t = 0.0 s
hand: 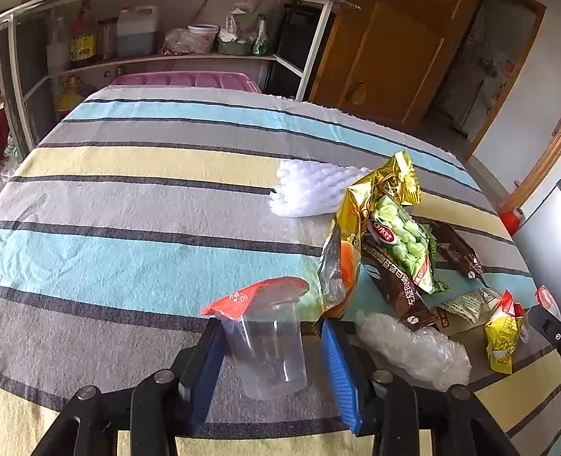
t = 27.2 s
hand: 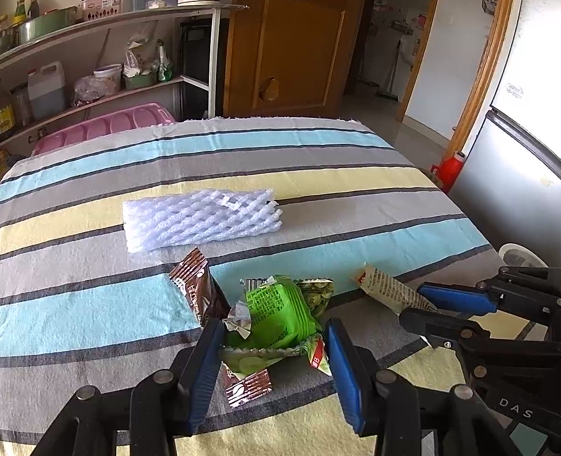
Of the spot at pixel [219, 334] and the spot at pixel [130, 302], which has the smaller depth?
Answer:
the spot at pixel [219, 334]
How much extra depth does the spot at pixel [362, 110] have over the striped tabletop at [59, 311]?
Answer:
217.3cm
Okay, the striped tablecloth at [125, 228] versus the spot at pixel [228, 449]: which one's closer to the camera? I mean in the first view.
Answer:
the spot at pixel [228, 449]
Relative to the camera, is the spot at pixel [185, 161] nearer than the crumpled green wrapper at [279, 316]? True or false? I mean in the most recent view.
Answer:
false
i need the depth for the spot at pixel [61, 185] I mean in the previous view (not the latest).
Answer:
15.7cm
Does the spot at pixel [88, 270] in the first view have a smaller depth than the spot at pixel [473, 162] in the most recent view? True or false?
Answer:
true
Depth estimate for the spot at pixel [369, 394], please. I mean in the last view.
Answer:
6.8cm
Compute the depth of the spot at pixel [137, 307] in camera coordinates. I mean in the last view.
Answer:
14.5cm
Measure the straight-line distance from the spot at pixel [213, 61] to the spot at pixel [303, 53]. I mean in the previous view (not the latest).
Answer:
37.3cm
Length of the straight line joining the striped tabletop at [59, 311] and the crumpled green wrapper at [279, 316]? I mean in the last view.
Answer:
14.7cm
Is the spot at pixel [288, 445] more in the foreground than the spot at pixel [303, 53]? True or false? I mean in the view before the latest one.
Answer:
true
